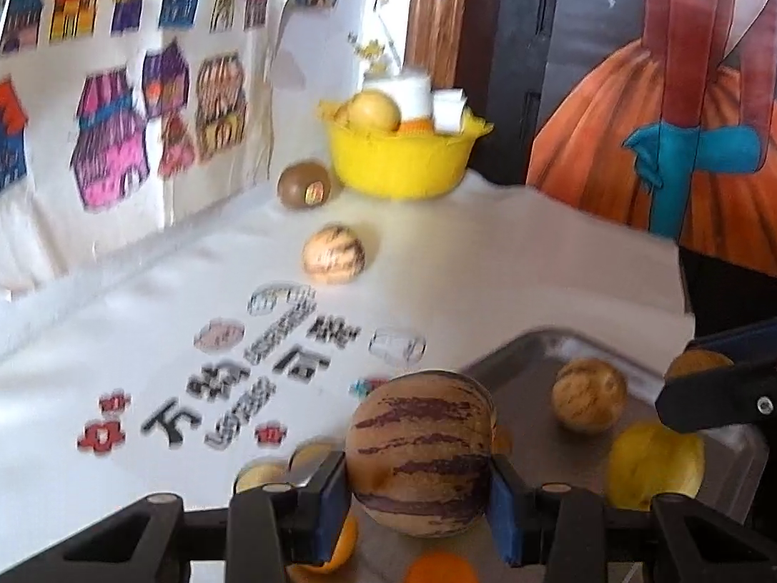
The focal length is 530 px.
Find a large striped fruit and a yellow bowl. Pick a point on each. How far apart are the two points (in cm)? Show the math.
Large striped fruit: pixel (422, 460), depth ≈ 13.2 cm
Yellow bowl: pixel (401, 159), depth ≈ 57.5 cm
Gap in the image plane ≈ 23.2 cm
Depth gap = 57.5 - 13.2 = 44.3 cm
Distance = √(gap in the image plane² + depth gap²) = √(23.2² + 44.3²) = 50.0 cm
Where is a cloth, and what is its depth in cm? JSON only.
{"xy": [507, 252], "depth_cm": 55.2}
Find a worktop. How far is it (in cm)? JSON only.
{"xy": [590, 270], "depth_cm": 54.4}
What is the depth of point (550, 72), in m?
0.82
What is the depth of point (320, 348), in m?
0.38
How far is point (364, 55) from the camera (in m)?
0.61
